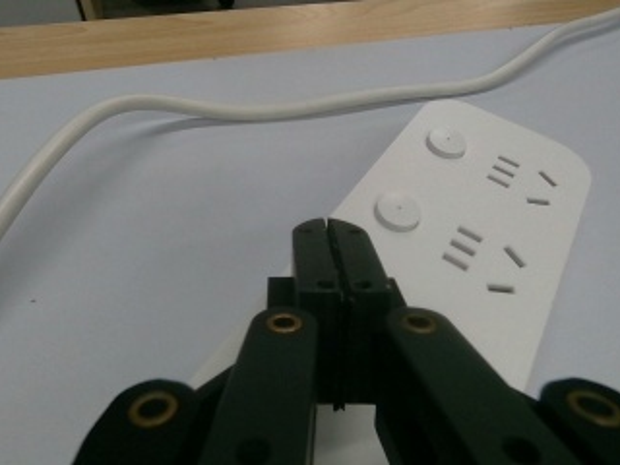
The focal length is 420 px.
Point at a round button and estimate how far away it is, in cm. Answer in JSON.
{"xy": [396, 210], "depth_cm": 13.3}
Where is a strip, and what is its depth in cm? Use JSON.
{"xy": [493, 223], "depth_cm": 13.5}
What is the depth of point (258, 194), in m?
0.18
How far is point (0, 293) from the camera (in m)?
0.14
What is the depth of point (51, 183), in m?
0.17
